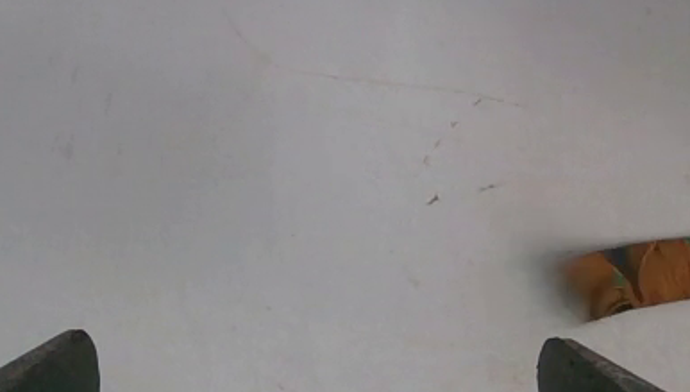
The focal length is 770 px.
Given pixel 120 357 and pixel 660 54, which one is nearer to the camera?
pixel 120 357

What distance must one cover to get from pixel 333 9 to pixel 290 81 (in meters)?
0.049

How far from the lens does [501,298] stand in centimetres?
37.6

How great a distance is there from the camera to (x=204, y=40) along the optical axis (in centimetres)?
38.7

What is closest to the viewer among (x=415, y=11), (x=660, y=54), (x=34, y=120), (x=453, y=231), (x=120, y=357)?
(x=120, y=357)

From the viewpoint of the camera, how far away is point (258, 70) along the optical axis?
1.275 ft

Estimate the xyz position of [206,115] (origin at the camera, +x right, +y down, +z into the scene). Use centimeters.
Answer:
(-6.7, -3.8, 37.4)

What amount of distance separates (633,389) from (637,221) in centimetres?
31.5

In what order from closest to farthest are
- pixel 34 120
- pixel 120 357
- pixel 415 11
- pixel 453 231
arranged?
pixel 120 357, pixel 34 120, pixel 453 231, pixel 415 11

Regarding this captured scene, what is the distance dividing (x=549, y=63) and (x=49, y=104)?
0.260 metres

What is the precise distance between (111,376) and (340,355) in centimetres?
10.2

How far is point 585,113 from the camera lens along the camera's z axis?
423 millimetres

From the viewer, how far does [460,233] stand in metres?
0.383

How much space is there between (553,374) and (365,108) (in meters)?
0.267

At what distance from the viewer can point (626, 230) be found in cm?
40.5

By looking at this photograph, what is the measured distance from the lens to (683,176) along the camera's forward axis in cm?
42.4

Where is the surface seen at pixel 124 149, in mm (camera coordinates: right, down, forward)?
(-103, -21, 359)

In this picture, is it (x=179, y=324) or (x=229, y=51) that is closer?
(x=179, y=324)

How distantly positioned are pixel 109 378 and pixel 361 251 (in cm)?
12.9

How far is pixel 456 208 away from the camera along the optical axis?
38.7cm

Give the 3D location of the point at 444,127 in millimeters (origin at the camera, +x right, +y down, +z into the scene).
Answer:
(50, -34, 401)

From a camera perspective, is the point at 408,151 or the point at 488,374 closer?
the point at 488,374

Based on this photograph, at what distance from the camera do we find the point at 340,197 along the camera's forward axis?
37.5 cm
